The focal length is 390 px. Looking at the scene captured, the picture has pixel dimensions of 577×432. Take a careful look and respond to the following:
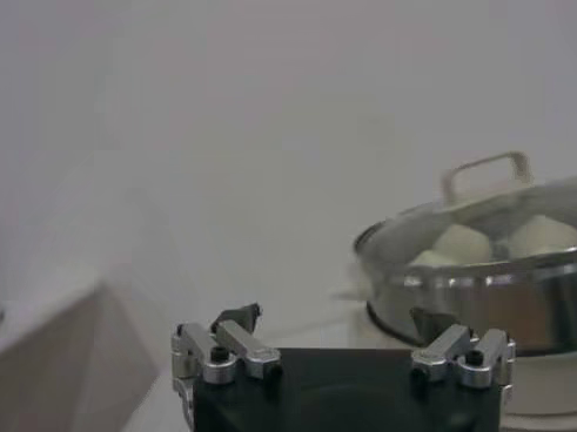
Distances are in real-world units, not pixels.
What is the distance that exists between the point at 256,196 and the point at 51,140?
0.381 meters

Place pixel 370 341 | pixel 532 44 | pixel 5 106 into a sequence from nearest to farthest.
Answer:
pixel 370 341
pixel 532 44
pixel 5 106

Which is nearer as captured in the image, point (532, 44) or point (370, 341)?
point (370, 341)

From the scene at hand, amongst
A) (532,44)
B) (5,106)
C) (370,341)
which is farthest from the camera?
(5,106)

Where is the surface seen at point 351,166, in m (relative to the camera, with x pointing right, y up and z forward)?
(0.117, 0.091, 0.700)

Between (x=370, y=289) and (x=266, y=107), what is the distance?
433mm

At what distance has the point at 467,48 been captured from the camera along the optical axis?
64.7cm

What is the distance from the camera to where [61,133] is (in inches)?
28.54

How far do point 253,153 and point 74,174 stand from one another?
12.94 inches

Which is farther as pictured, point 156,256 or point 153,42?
point 156,256

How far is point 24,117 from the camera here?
0.723 m

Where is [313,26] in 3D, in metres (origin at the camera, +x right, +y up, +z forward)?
(0.044, 0.326, 0.663)

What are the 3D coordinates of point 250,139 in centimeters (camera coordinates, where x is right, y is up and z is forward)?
(-6.6, 13.8, 70.6)

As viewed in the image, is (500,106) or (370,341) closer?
(370,341)

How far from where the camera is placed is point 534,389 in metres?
0.269

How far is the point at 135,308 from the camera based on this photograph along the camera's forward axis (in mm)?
774

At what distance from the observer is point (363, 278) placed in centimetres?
38.3

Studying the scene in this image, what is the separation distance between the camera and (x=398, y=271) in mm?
322

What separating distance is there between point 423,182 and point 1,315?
2.361 ft

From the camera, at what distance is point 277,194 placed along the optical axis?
719 mm

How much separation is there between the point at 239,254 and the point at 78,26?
1.579ft

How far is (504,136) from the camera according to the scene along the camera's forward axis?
0.665m

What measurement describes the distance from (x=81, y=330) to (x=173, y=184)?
1.136ft
